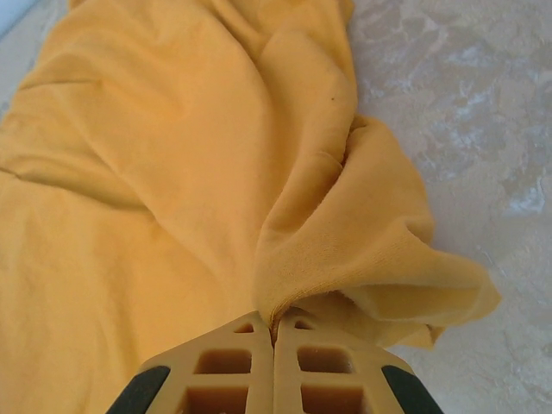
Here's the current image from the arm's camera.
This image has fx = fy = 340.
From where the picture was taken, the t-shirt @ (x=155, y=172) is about 29.8 cm away.
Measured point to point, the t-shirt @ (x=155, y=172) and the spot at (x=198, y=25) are 13.4 cm apart.
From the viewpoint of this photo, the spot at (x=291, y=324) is 8.3 cm away.
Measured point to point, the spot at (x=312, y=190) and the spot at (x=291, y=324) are 10.0 cm apart.
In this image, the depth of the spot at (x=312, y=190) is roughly 17.5 cm.
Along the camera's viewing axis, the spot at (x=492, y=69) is 21.4 cm out.
